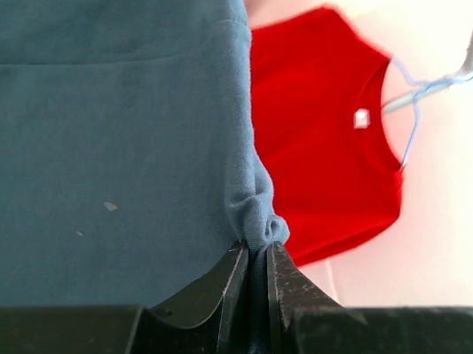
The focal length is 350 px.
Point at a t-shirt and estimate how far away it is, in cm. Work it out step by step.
Location: (327, 155)
Endpoints: (312, 11), (339, 251)
Span in the image = sqrt((339 - 312)^2 + (251 - 11)^2) = 242 px
Real span: about 42.6 cm
Distance from the camera = focal length * real span / span in the image = 350 * 42.6 / 242 = 61.6 cm
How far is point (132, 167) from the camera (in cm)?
19.1
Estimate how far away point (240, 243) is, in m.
0.137
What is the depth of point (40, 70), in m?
0.208
